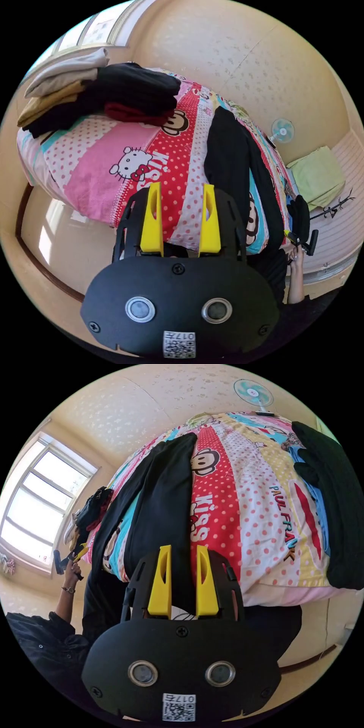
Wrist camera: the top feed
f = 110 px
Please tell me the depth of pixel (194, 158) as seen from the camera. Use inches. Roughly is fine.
~14 inches
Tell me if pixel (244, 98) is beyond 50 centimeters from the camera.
Yes
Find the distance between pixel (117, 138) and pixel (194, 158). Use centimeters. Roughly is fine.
~26 centimeters
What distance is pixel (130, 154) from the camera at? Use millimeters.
~262 millimeters
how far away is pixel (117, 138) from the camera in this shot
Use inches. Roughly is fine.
~11 inches
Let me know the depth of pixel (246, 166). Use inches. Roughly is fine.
~20 inches
